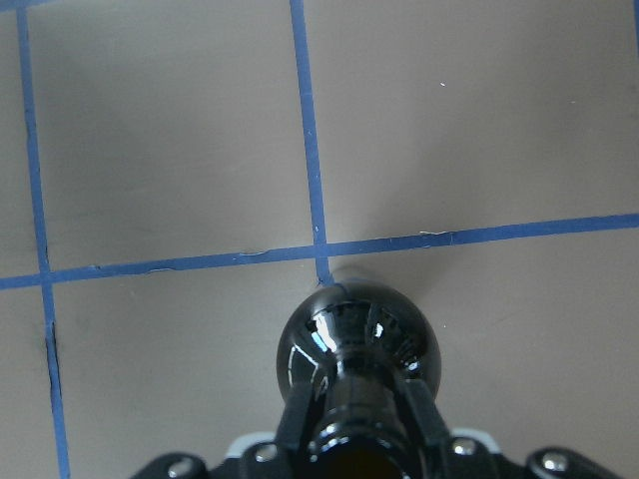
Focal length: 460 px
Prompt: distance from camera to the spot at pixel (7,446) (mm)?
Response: approximately 405 millimeters

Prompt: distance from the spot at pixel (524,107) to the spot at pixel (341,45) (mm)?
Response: approximately 143 millimeters

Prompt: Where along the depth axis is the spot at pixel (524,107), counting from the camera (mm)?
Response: approximately 333 millimeters

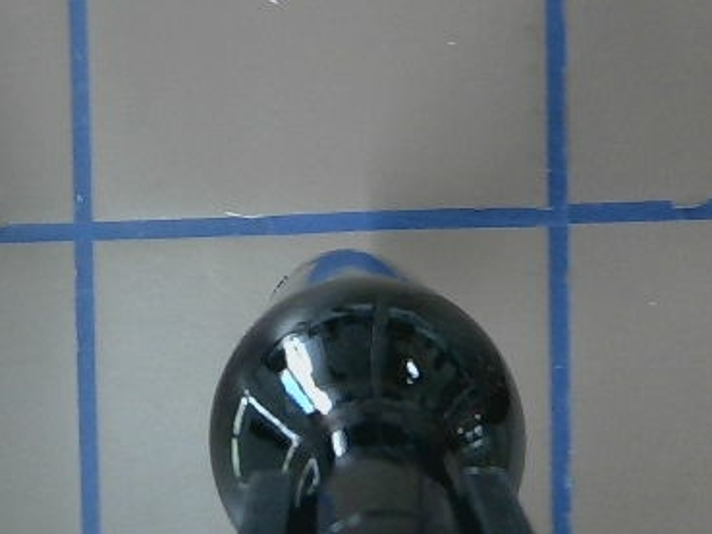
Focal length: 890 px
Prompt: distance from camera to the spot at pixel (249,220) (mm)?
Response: approximately 454 millimeters

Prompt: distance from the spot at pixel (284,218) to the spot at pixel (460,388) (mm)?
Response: approximately 270 millimeters

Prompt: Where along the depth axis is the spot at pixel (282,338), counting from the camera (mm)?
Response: approximately 201 millimeters

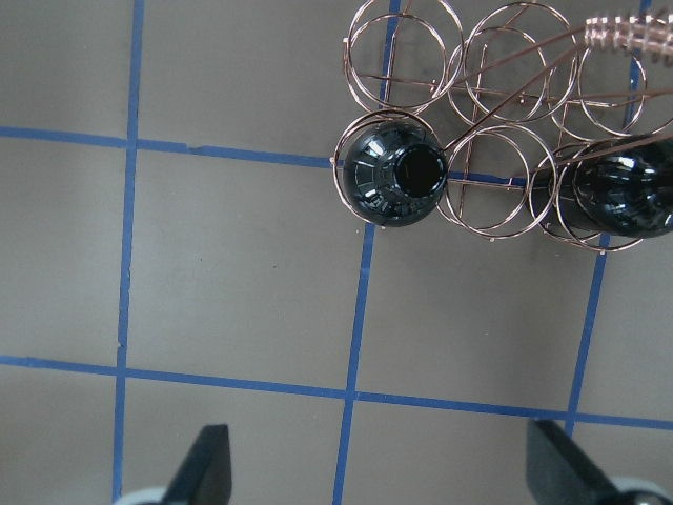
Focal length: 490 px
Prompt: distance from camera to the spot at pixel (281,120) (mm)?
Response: approximately 478 millimeters

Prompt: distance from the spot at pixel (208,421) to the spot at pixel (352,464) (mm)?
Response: approximately 164 millimeters

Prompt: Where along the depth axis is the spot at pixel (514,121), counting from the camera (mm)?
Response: approximately 477 millimeters

